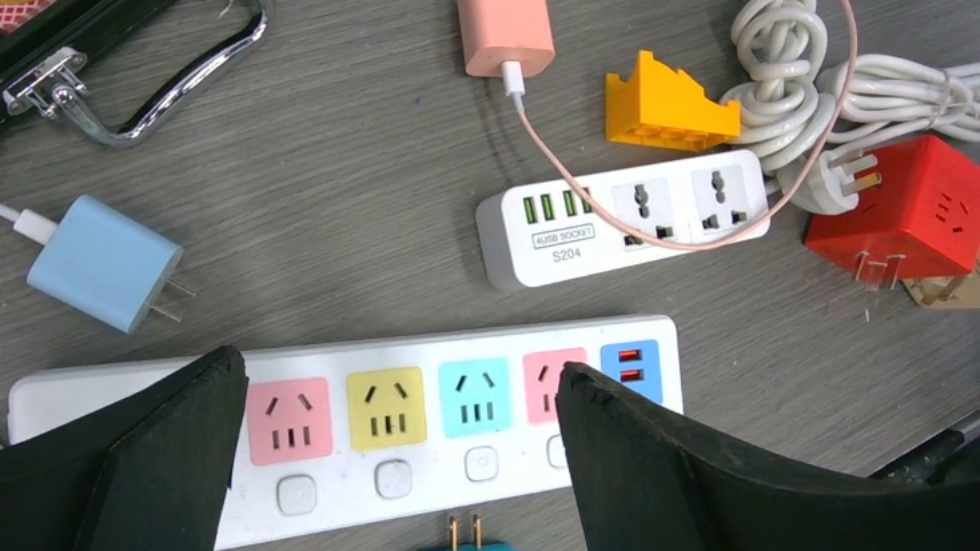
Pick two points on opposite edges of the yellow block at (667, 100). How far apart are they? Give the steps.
Real span: about 7.2 cm
Edge pixels: (605, 93), (740, 109)
Apparent span = sqrt((740 - 605)^2 + (109 - 93)^2) = 136 px
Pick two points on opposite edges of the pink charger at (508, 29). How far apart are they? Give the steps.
Real span: about 4.4 cm
Edge pixels: (461, 29), (550, 29)
Apparent span = 550 - 461 = 89 px
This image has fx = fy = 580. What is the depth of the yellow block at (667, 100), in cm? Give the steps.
Depth = focal length * real span / apparent span = 580 * 7.2 / 136 = 30.7 cm
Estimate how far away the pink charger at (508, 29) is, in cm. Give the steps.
Depth = focal length * real span / apparent span = 580 * 4.4 / 89 = 28.7 cm
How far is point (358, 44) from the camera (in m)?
0.284
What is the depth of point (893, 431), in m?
0.375
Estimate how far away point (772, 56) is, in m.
0.315
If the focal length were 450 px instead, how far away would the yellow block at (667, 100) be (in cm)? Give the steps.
Depth = focal length * real span / apparent span = 450 * 7.2 / 136 = 23.8 cm
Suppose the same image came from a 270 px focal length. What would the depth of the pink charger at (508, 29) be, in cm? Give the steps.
Depth = focal length * real span / apparent span = 270 * 4.4 / 89 = 13.3 cm
